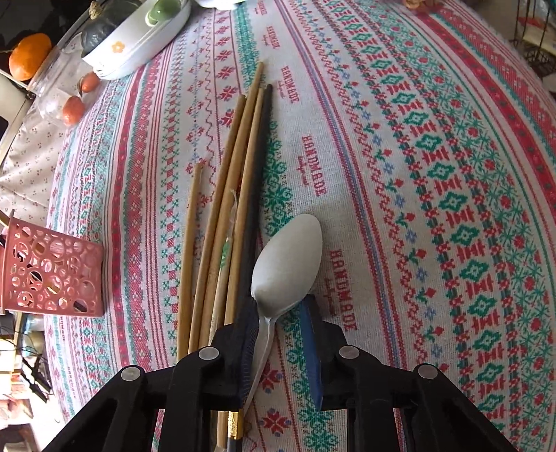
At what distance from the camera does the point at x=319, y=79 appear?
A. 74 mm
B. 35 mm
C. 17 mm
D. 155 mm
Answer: D
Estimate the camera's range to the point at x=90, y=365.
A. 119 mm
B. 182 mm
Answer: B
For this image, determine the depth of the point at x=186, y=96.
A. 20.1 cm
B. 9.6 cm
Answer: A
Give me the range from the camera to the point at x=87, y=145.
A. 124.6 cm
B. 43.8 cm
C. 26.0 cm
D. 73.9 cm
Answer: C
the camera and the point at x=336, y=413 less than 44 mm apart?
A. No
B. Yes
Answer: A
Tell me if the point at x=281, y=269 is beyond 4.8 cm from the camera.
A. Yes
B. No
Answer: A
